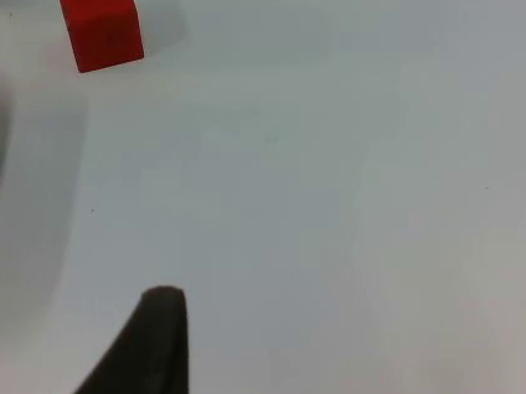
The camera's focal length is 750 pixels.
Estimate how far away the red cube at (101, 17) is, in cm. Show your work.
Physical span ≈ 4.8 cm
Opposite edges: (67, 26), (135, 9)
Span in pixels = √((135 − 67)² + (26 − 9)²) = 70 px
Depth = focal length × physical span ÷ span in pixels = 750 × 4.8 ÷ 70 = 51.4 cm
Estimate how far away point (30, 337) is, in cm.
41.6
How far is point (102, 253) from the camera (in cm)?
44.8
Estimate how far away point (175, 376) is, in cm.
8.9
